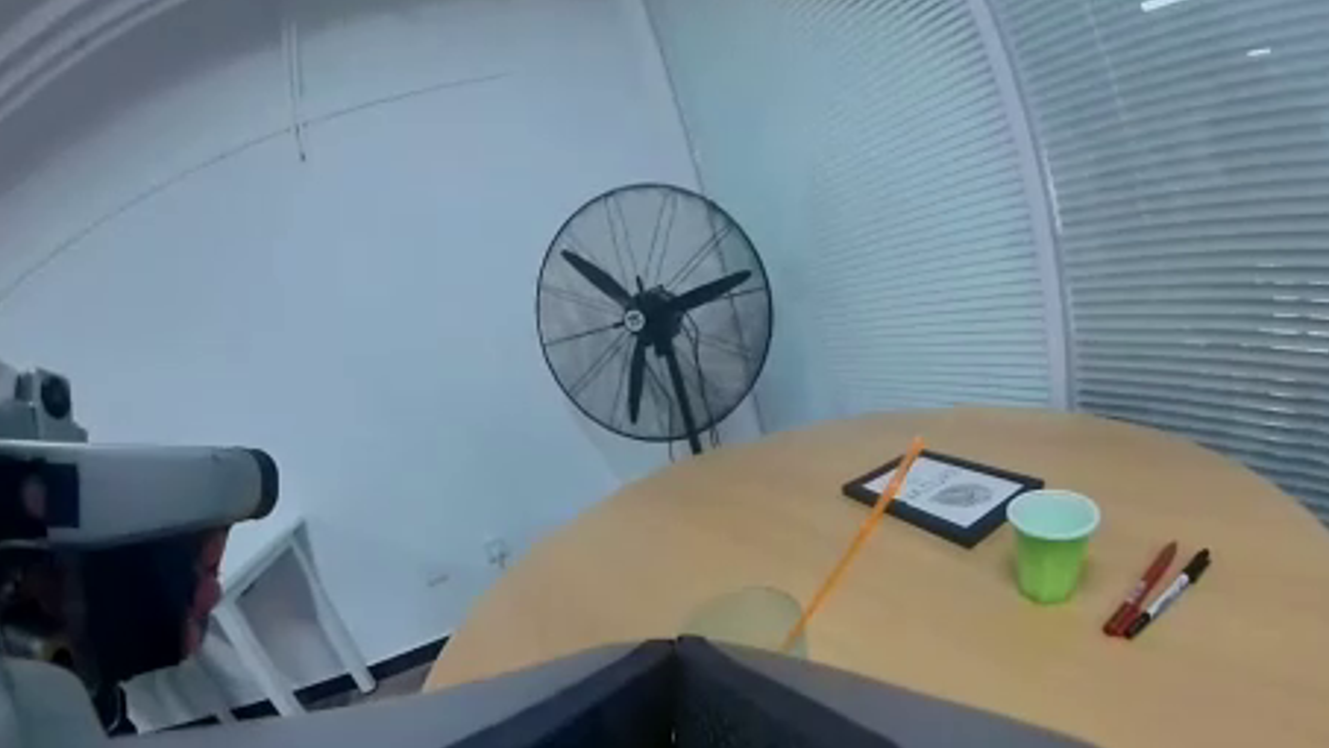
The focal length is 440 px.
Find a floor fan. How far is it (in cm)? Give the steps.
Pixel: (655, 286)
Opposite edges: (598, 423), (708, 202)
Span in the image = √((708 - 598)² + (423 - 202)²) = 247 px
True span ≈ 75.6 cm
Distance from the camera = focal length · true span / span in the image = 440 · 75.6 / 247 = 134.7 cm
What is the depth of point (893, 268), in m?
0.92
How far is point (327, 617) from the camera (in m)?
1.35
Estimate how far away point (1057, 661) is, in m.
0.24
